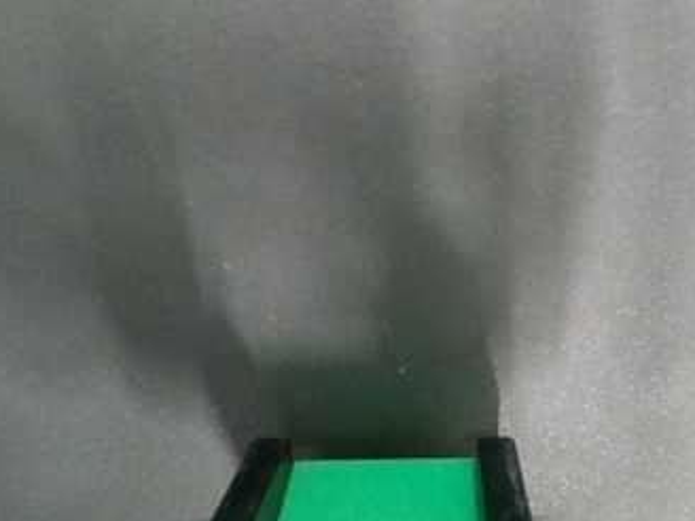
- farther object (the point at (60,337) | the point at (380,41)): The point at (60,337).
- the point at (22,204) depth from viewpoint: 15.1 centimetres.
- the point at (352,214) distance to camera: 14.9 centimetres.
